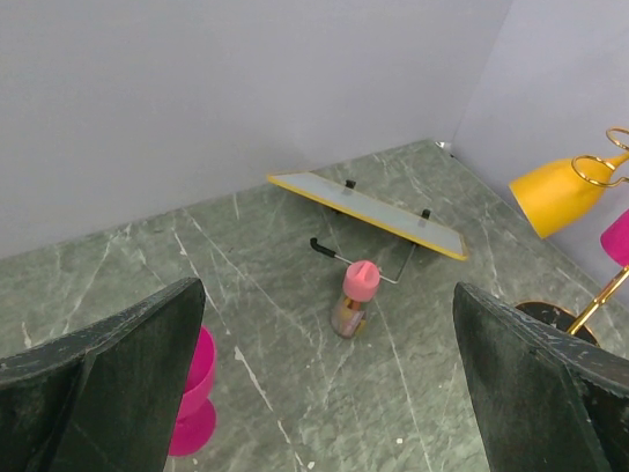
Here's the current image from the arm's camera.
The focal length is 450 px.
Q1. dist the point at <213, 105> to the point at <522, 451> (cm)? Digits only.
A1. 63

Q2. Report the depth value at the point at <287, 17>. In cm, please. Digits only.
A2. 61

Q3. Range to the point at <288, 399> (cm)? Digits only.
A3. 56

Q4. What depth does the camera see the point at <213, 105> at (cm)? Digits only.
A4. 65

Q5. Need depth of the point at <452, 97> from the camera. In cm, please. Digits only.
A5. 92

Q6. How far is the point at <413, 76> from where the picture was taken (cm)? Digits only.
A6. 82

